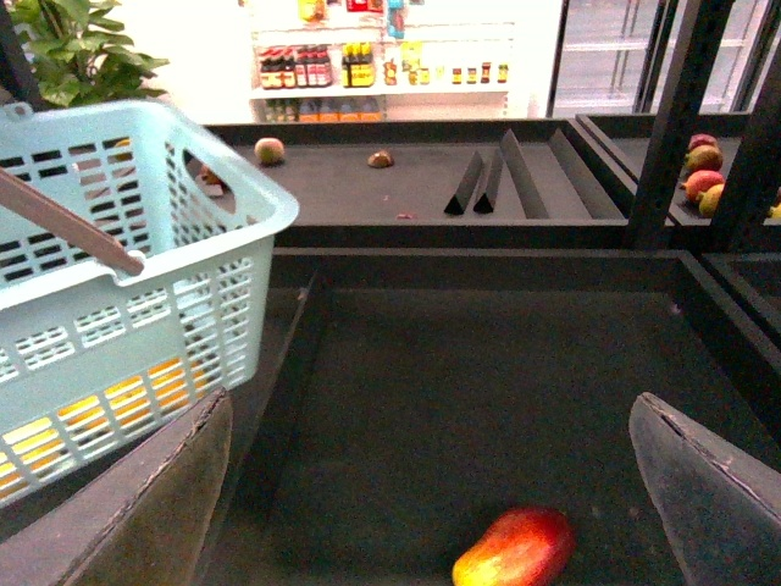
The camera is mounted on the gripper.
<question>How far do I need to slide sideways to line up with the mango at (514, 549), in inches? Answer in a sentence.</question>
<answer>The TCP must translate sideways to align with the mango at (514, 549), by 3.9 in to the right.</answer>
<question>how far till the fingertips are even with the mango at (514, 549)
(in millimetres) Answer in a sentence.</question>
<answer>Looking down the gripper's axis, the fingertips are behind the mango at (514, 549) by 177 mm.</answer>
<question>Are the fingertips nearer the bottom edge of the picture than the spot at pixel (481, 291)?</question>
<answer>Yes.</answer>
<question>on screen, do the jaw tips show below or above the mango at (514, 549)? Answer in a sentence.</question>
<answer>In the photo, the jaw tips are above the mango at (514, 549).</answer>
